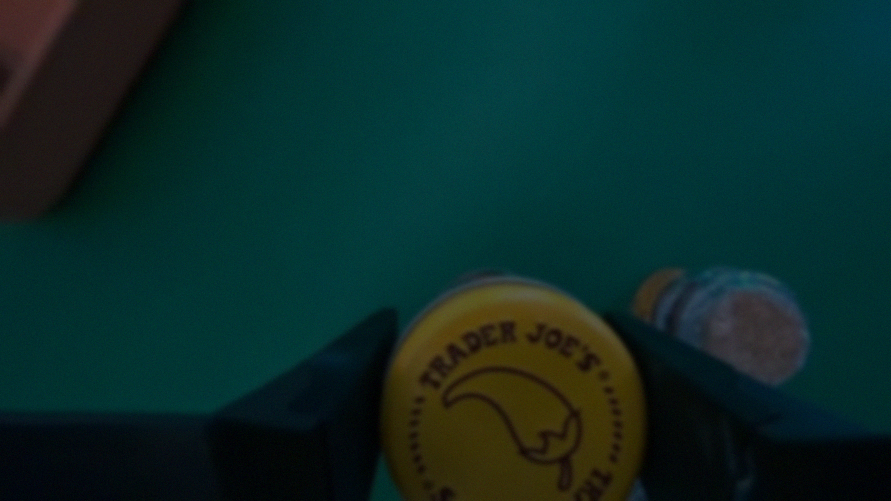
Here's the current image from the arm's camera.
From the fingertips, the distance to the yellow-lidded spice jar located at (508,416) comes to 3.1cm.
